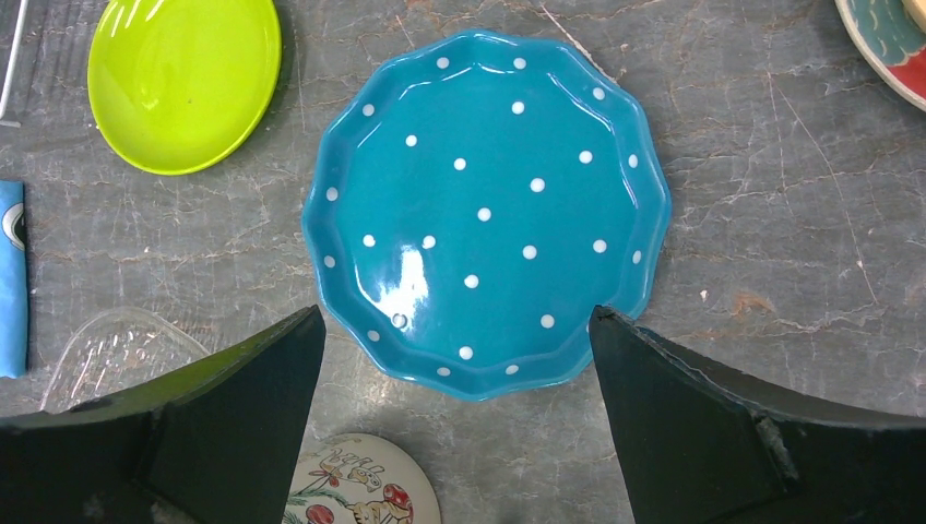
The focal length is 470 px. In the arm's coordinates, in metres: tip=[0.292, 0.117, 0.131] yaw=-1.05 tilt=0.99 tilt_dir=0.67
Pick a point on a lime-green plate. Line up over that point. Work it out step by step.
Lime-green plate: pixel (185, 54)
Going straight down, the gripper lands at: (503, 310)
Offset right in the image ≈ -0.218 m
Offset up in the image ≈ 0.175 m
Image right, in the arm's axes = (cos(yaw), sin(yaw)) = (cos(-1.05), sin(-1.05)) = (0.498, -0.867)
Image up, in the arm's axes = (-sin(yaw), cos(yaw)) = (0.867, 0.498)
Move = offset right * image right + offset up * image up = -0.218 * (0.498, -0.867) + 0.175 * (0.867, 0.498) = (0.043, 0.276) m
Goal = tip + move = (0.292, 0.117) + (0.043, 0.276) = (0.335, 0.393) m
Length of the move = sqrt(0.043^2 + 0.276^2) = 0.279 m
Lined up before the move (within 0.02 m)? 0.279 >= 0.02, so no
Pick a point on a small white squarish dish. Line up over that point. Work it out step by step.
Small white squarish dish: pixel (361, 485)
Going straight down, the gripper lands at: (503, 310)
Offset right in the image ≈ -0.062 m
Offset up in the image ≈ -0.082 m
Image right, in the arm's axes = (cos(yaw), sin(yaw)) = (cos(-1.05), sin(-1.05)) = (0.498, -0.867)
Image up, in the arm's axes = (-sin(yaw), cos(yaw)) = (0.867, 0.498)
Move = offset right * image right + offset up * image up = -0.062 * (0.498, -0.867) + (-0.082) * (0.867, 0.498) = (-0.102, 0.013) m
Goal = tip + move = (0.292, 0.117) + (-0.102, 0.013) = (0.190, 0.130) m
Length of the move = sqrt((-0.102)^2 + 0.013^2) = 0.103 m
Lined up before the move (within 0.02 m)? 0.103 >= 0.02, so no
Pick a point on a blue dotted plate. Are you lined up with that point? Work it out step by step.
Blue dotted plate: pixel (487, 213)
Going straight down, the gripper lands at: (503, 310)
Offset right in the image ≈ -0.008 m
Offset up in the image ≈ 0.054 m
Image right, in the arm's axes = (cos(yaw), sin(yaw)) = (cos(-1.05), sin(-1.05)) = (0.498, -0.867)
Image up, in the arm's axes = (-sin(yaw), cos(yaw)) = (0.867, 0.498)
Move = offset right * image right + offset up * image up = -0.008 * (0.498, -0.867) + 0.054 * (0.867, 0.498) = (0.043, 0.034) m
Goal = tip + move = (0.292, 0.117) + (0.043, 0.034) = (0.335, 0.151) m
Length of the move = sqrt(0.043^2 + 0.034^2) = 0.055 m
Lined up (within 0.02 m)? 0.055 >= 0.02, so no
